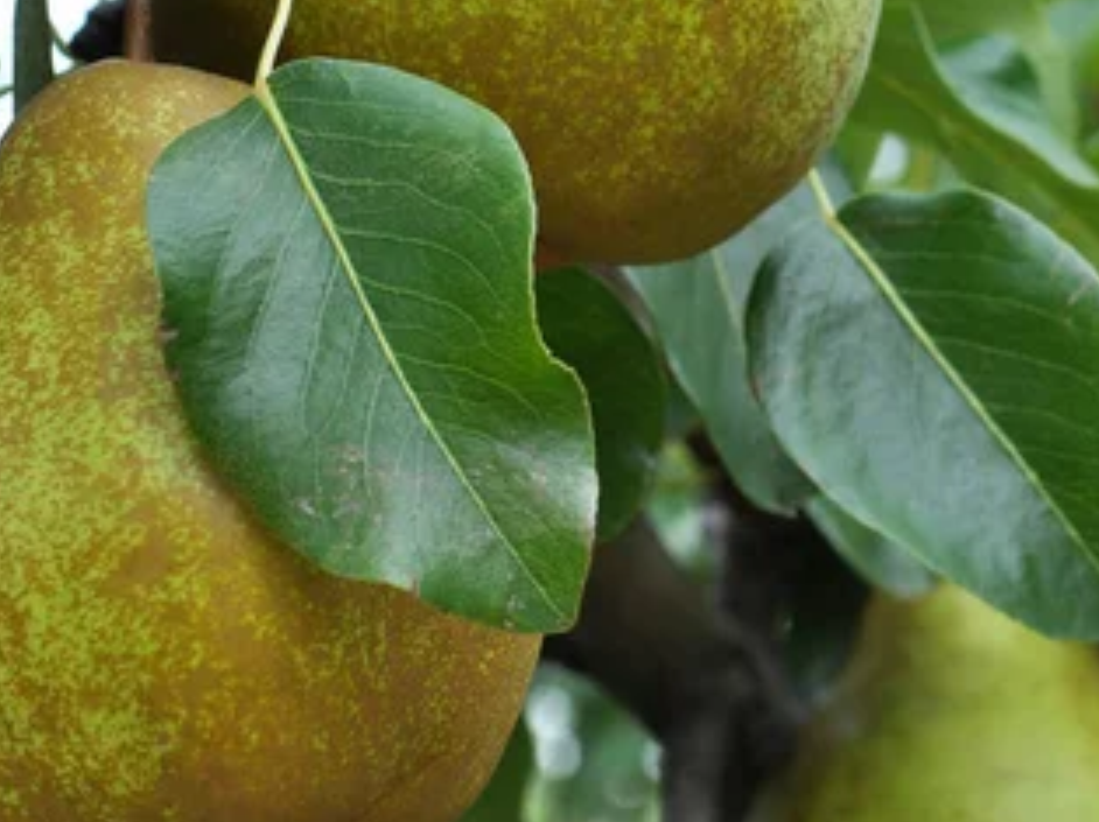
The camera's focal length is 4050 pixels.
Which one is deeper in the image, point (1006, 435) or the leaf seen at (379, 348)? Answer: Point (1006, 435)
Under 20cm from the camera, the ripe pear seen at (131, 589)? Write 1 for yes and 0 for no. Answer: 0
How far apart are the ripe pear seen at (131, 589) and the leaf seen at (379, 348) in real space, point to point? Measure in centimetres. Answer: 3.8cm
